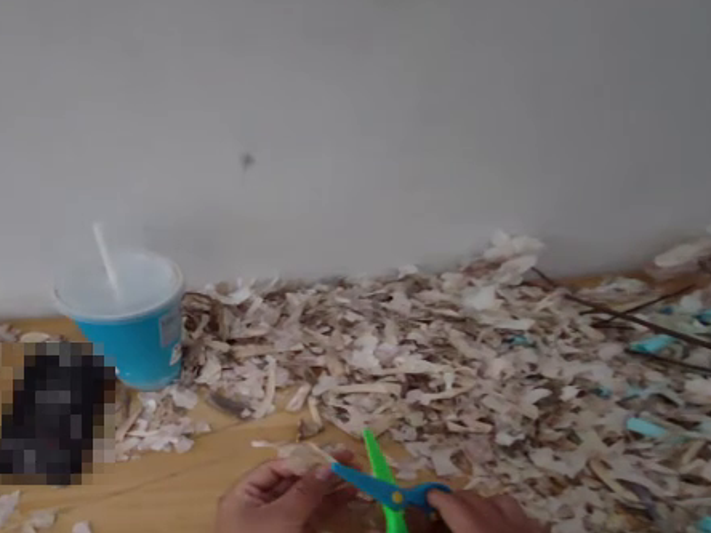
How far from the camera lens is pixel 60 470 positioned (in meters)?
0.35

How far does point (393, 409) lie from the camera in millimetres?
430

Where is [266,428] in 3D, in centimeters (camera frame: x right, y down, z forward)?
(-6.9, 17.7, 39.8)

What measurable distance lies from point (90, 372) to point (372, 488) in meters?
0.27

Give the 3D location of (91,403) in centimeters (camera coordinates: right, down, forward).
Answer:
(-22.9, 15.3, 39.1)

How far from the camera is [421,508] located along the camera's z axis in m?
0.32

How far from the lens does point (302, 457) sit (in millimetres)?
308

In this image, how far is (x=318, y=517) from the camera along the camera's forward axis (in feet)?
1.08

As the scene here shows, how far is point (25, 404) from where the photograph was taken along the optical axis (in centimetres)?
36.6

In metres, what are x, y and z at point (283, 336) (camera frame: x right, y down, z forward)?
(-0.067, 0.087, 0.486)

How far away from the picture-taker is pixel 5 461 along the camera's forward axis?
0.34 meters

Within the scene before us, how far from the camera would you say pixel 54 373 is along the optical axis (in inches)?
15.22

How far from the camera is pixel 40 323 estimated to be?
47.6 centimetres
